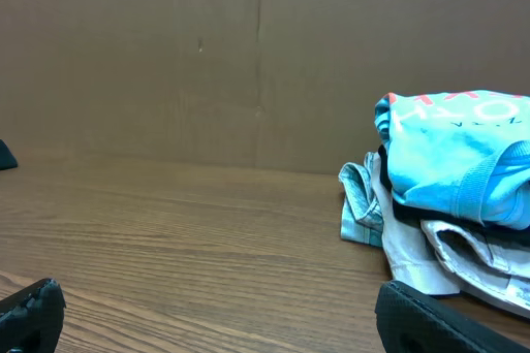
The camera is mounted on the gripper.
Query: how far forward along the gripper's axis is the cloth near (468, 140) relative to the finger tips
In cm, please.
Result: Roughly 22.0 centimetres.
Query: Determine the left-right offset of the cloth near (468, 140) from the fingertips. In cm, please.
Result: Around 22.7 centimetres to the right.
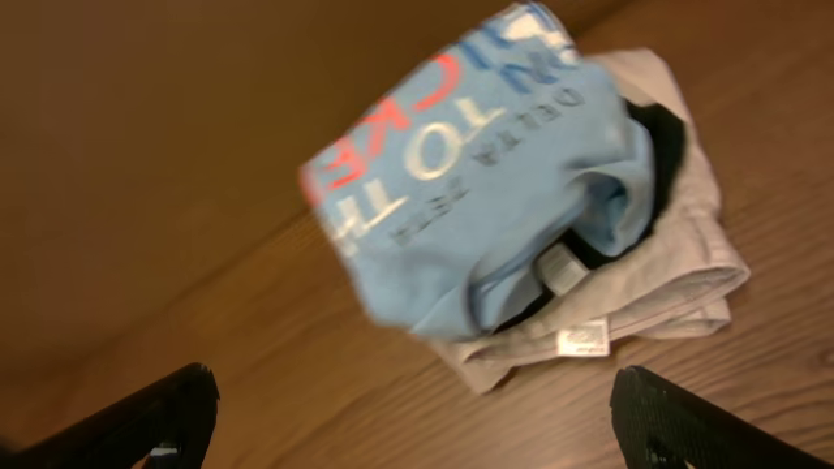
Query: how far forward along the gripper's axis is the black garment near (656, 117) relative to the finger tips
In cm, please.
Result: Roughly 23.2 centimetres.
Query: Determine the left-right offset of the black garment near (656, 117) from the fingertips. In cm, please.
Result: Around 16.9 centimetres to the right.
